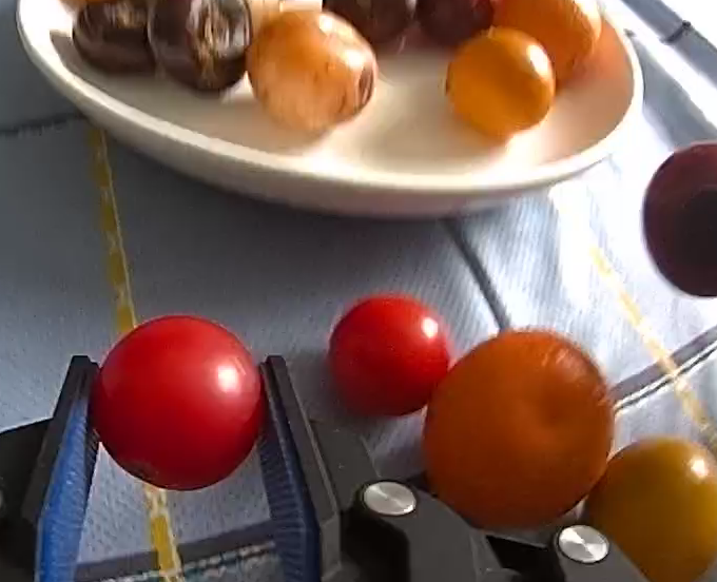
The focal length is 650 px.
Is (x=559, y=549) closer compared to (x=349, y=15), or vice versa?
(x=559, y=549)

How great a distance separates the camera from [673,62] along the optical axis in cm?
31.9

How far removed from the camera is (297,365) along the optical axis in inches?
6.76

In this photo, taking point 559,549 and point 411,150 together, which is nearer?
point 559,549

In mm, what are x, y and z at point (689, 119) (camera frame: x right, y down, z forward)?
(166, -74, 280)

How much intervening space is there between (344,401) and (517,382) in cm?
4.7

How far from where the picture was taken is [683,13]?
35.2 cm

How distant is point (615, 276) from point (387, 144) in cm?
9.2

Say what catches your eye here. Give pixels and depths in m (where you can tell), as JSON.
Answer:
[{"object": "large orange fruit", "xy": [518, 428], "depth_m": 0.133}, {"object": "smaller red tomato-like fruit", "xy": [387, 354], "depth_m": 0.152}, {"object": "small yellow-orange fruit", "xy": [658, 515], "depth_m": 0.130}, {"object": "wide white ceramic bowl", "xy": [395, 177]}, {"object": "glossy bright red round fruit", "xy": [178, 414], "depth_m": 0.101}]

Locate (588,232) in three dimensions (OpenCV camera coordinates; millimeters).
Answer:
(84, -19, 224)

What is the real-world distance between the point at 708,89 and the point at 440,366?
0.266 metres

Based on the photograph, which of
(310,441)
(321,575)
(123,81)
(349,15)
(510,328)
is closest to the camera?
(321,575)

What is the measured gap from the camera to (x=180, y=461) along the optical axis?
0.102 meters

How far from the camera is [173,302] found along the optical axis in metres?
0.177

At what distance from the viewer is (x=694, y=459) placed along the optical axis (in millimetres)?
135

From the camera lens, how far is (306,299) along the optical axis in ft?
0.609

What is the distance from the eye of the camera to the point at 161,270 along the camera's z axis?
18.2 cm

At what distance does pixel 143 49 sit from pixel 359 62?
7.7 cm
